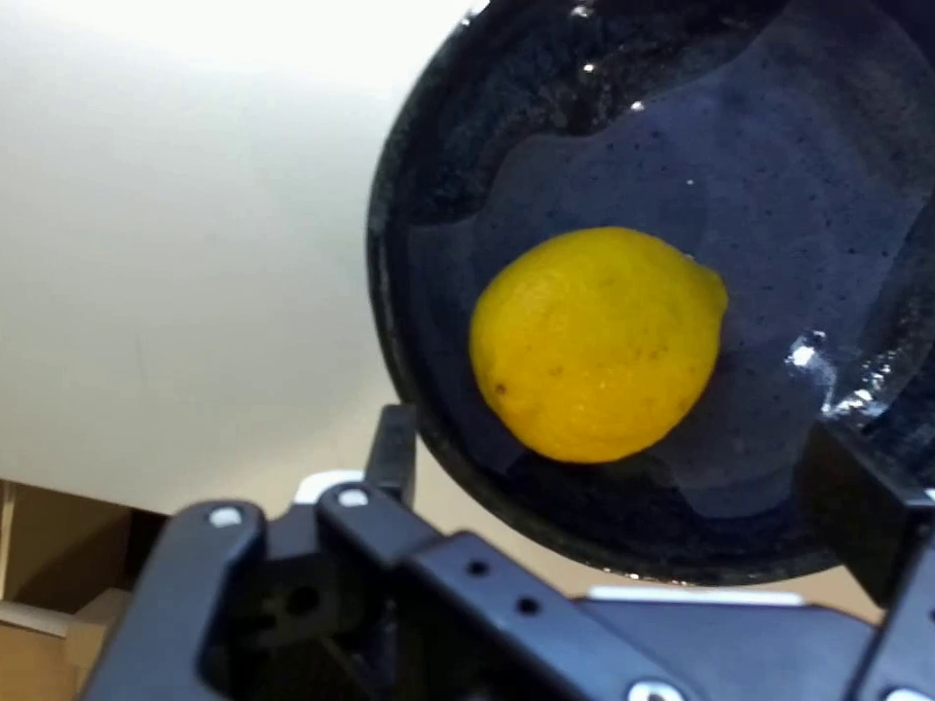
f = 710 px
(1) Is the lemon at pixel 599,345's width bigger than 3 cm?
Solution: yes
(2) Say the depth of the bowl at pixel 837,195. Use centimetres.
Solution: 22.9 cm
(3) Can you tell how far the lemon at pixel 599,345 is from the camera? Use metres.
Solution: 0.184 m
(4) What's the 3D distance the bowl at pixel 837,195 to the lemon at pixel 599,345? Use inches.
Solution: 4.2 in
